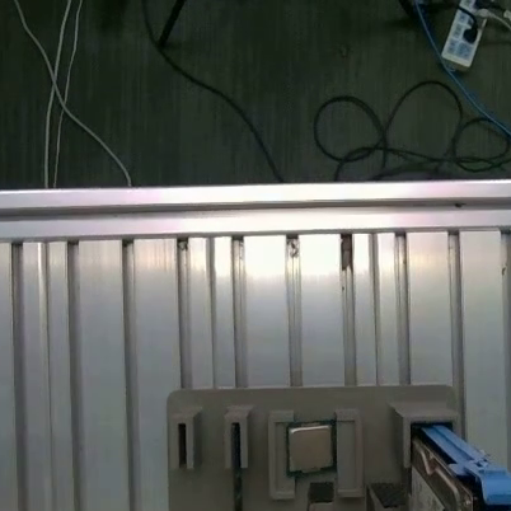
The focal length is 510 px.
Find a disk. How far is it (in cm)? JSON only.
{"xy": [467, 493], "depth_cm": 22.2}
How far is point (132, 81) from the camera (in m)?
1.210
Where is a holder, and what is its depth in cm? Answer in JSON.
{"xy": [212, 409], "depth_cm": 36.0}
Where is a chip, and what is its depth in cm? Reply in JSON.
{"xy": [309, 448], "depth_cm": 35.2}
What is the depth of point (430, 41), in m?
1.235
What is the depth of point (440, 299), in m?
0.375
